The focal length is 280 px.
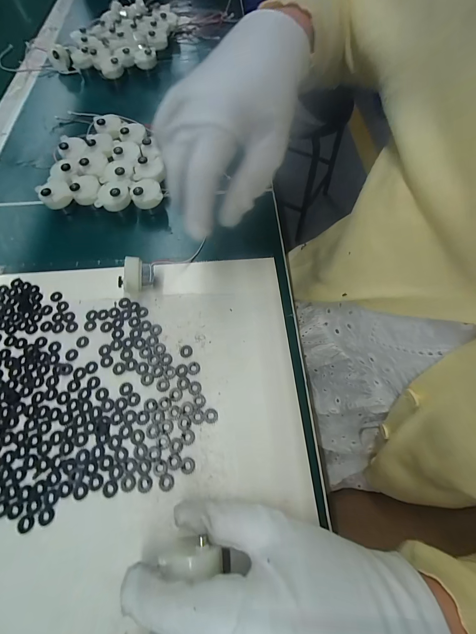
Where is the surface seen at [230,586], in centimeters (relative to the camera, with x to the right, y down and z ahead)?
(-0.5, 13.5, 15.1)

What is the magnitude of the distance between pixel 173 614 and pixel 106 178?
34.7 cm

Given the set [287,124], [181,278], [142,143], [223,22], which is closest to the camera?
[287,124]

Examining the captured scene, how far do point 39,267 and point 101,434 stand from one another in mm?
181

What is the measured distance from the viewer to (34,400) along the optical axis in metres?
0.218

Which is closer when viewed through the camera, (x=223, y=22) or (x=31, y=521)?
(x=31, y=521)

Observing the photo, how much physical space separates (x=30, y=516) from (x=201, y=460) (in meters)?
0.121

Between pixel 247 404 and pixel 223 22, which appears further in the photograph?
pixel 223 22

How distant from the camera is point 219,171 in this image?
17.7 centimetres

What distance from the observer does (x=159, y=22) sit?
407 mm

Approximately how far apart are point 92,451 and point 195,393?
86 mm

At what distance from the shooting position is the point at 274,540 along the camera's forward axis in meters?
0.169

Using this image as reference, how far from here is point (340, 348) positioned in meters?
0.272

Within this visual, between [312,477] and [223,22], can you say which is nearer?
[312,477]

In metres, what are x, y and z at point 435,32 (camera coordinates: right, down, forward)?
(0.125, -0.183, 0.173)

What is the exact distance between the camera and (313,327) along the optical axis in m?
0.282

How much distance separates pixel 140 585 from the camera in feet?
0.518

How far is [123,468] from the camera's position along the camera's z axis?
8.02 inches

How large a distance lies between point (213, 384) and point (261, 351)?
0.156ft

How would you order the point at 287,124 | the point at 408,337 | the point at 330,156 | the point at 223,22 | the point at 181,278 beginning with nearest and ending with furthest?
1. the point at 287,124
2. the point at 408,337
3. the point at 181,278
4. the point at 223,22
5. the point at 330,156

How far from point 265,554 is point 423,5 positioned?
35.6 cm

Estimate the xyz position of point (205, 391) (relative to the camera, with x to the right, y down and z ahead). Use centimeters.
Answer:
(-2.7, 5.8, 22.5)

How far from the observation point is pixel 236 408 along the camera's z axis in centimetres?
22.2
